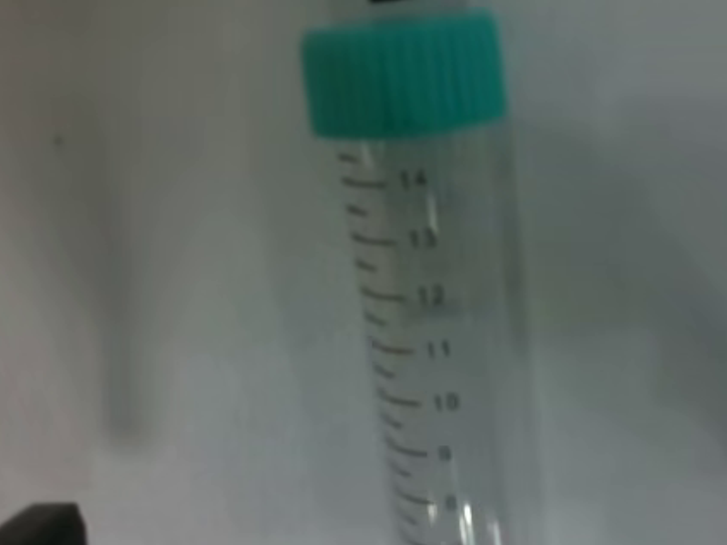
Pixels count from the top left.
1. Taking depth into account, what's the distance between the spot at (239, 79) and the spot at (522, 158)? Measure in centimeters. A rough figure will do. Don't use digits.
four centimetres
2. how far is it the spot at (11, 172) to the spot at (492, 175)
Measure in centimeters. A rough figure will do. Don't use digits.
six centimetres
3. What's the distance to the spot at (492, 175) from the camera position? Measure in centimeters. A rough figure will do. Don't use digits.
thirteen centimetres
4. How far is the spot at (522, 158) from me, looking through this camera? Measure in centimeters. A rough figure will do. Don't use digits.
thirteen centimetres
5. The spot at (239, 79) is how far from the camera? Measure in centimeters. A rough figure will do. Don't use digits.
thirteen centimetres
